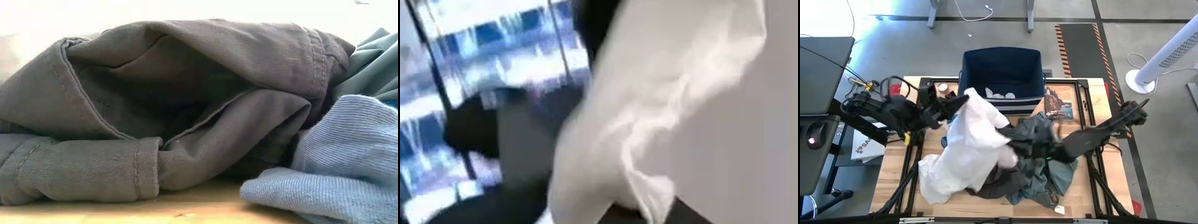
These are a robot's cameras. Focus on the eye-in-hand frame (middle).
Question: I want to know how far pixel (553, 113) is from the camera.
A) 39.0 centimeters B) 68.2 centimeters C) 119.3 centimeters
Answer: C) 119.3 centimeters

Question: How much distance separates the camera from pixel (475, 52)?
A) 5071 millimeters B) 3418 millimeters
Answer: B) 3418 millimeters

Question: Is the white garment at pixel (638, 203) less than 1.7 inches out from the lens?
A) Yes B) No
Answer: B) No

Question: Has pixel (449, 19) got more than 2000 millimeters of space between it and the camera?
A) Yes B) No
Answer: A) Yes

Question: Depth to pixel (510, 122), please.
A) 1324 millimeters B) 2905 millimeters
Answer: A) 1324 millimeters

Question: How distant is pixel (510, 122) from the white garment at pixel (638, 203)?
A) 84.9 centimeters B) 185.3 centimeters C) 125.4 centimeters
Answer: C) 125.4 centimeters

